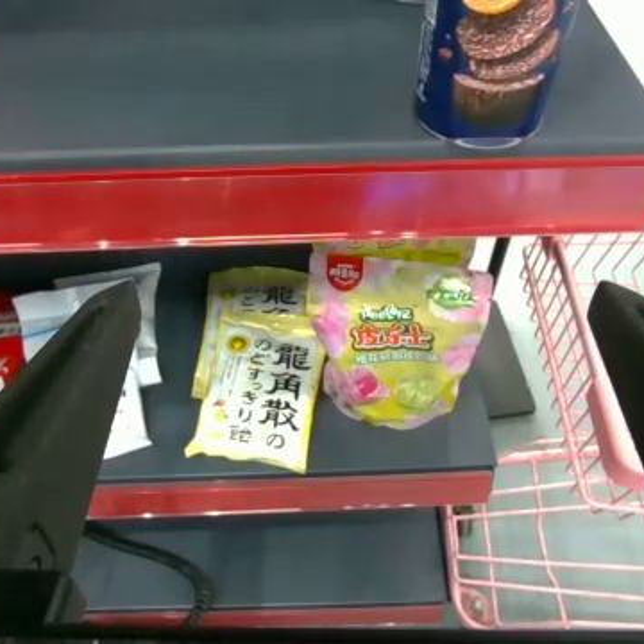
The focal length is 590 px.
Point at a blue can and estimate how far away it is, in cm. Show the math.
Location: (491, 38)
Endpoints: (419, 73), (555, 73)
Span in pixels = 555 - 419 = 136 px
Real span ~ 6.1 cm
Depth = focal length * real span / span in pixels = 590 * 6.1 / 136 = 26.5 cm
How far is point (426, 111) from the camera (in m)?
0.291
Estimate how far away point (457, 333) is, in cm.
55.1
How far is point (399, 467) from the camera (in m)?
0.629
